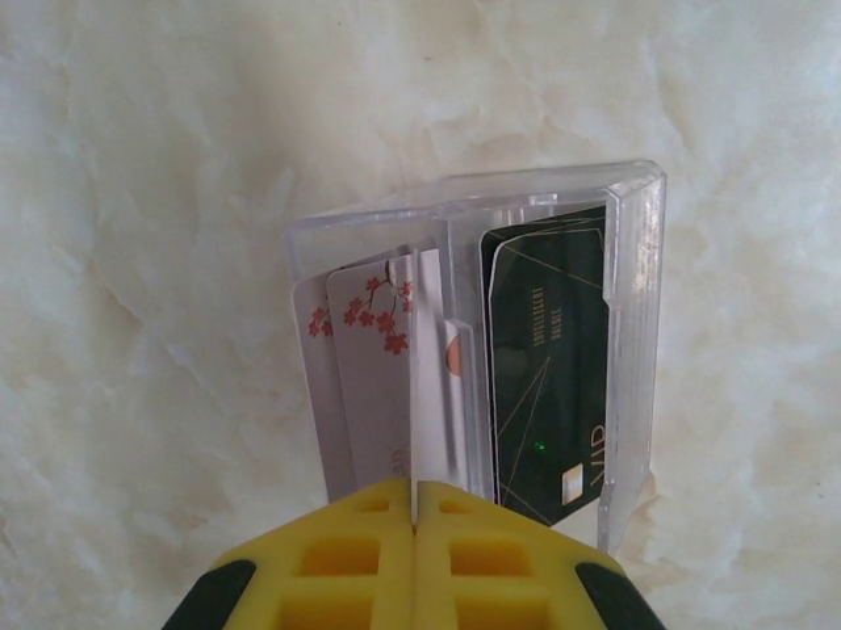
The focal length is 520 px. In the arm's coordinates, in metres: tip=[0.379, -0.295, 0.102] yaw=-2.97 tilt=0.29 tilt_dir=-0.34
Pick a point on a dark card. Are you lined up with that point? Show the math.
Dark card: pixel (545, 394)
Where the gripper would land: (451, 416)
Offset right in the picture: about 0.022 m
Offset up in the picture: about 0.004 m
Picture right, in the arm's axes = (cos(yaw), sin(yaw)) = (cos(-2.97), sin(-2.97)) = (-0.985, -0.171)
Picture up, in the arm's axes = (-sin(yaw), cos(yaw)) = (0.171, -0.985)
Move = offset right * picture right + offset up * picture up = 0.022 * (-0.985, -0.171) + 0.004 * (0.171, -0.985) = (-0.021, -0.008) m
New position = tip + move = (0.379, -0.295) + (-0.021, -0.008) = (0.358, -0.303) m
Length of the move = sqrt((-0.021)^2 + (-0.008)^2) = 0.022 m
Lined up (within 0.02 m)? 0.022 >= 0.02, so no
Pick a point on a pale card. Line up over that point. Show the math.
Pale card: pixel (375, 407)
Where the gripper would land: (451, 416)
Offset right in the picture: about -0.018 m
Offset up in the picture: about 0.004 m
Picture right, in the arm's axes = (cos(yaw), sin(yaw)) = (cos(-2.97), sin(-2.97)) = (-0.985, -0.171)
Picture up, in the arm's axes = (-sin(yaw), cos(yaw)) = (0.171, -0.985)
Move = offset right * picture right + offset up * picture up = -0.018 * (-0.985, -0.171) + 0.004 * (0.171, -0.985) = (0.018, -0.001) m
New position = tip + move = (0.379, -0.295) + (0.018, -0.001) = (0.397, -0.296) m
Length of the move = sqrt(0.018^2 + (-0.001)^2) = 0.018 m
Already lined up (within 0.02 m)? 0.018 < 0.02, so yes
